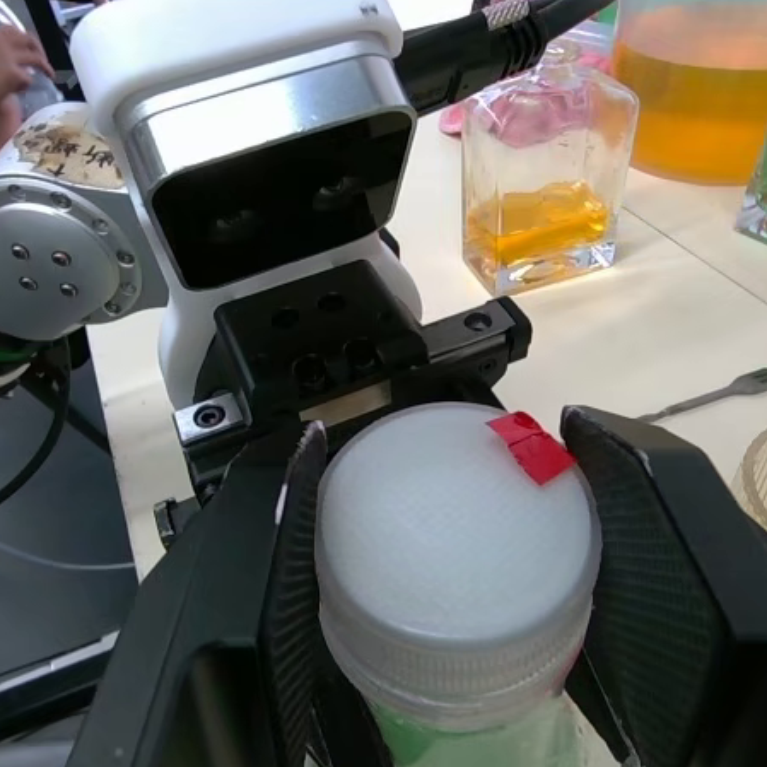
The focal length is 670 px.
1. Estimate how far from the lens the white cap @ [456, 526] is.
8.2 cm.
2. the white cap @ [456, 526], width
3.3 cm.
